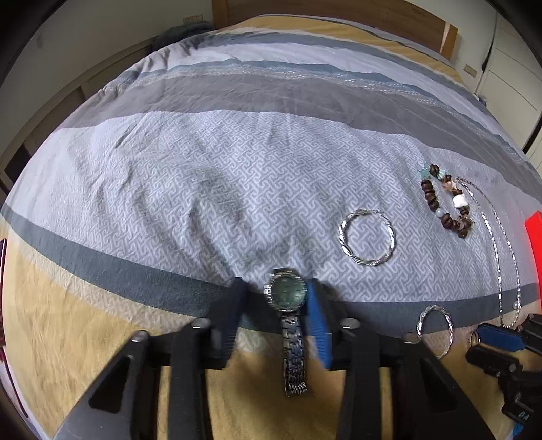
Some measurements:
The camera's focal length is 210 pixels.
estimated depth of the spot at pixel (349, 103) (mm) = 226
viewer distance to the spot at pixel (203, 341) (mm) = 69
est. distance the spot at pixel (203, 341) to the spot at pixel (235, 60) (mm) = 492
straight-line distance the spot at pixel (349, 103) to the spot at pixel (170, 172) (mm) = 231
estimated depth of the spot at pixel (405, 369) (mm) = 51
lens-to-spot at pixel (400, 101) distance (mm) = 249
the spot at pixel (170, 172) range from camera (mm) = 146
